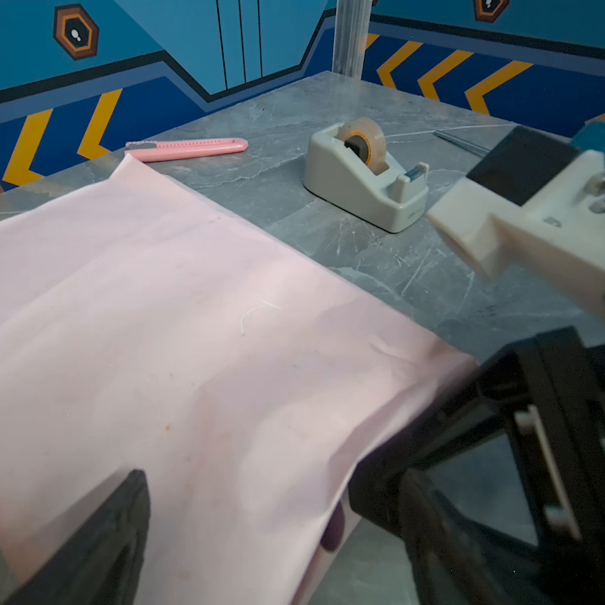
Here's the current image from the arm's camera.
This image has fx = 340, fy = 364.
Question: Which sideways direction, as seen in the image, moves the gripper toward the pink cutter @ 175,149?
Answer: Left.

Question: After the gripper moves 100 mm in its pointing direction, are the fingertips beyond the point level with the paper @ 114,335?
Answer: Yes.

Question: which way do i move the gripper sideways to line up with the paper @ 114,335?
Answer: Left.

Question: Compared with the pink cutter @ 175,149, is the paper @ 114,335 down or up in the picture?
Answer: Down.

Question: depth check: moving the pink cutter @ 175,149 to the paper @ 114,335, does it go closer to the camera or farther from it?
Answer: Closer.

